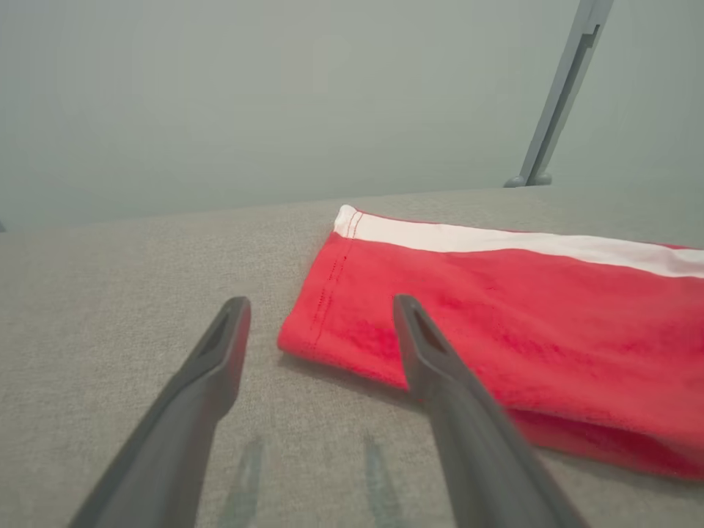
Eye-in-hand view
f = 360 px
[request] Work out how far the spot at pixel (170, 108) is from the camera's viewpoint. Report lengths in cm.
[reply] 50.2 cm
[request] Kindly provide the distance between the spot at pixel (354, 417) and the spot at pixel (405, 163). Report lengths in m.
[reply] 0.569 m
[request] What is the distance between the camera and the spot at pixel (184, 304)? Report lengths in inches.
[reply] 8.0 in
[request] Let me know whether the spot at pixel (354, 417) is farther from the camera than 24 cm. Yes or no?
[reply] no
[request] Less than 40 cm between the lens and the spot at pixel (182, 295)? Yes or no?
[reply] yes
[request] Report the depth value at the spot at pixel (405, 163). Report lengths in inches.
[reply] 25.9 in
